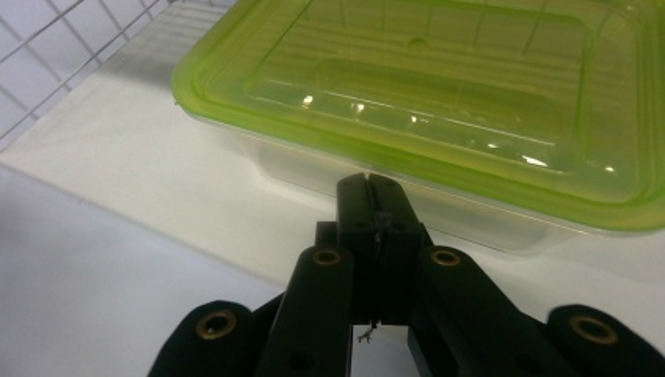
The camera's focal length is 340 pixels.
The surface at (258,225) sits 0.14 m from the camera.
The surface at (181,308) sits 0.14 m from the camera.
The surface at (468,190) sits 0.09 m from the camera.
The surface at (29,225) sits 0.17 m from the camera.
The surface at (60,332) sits 0.14 m from the camera.
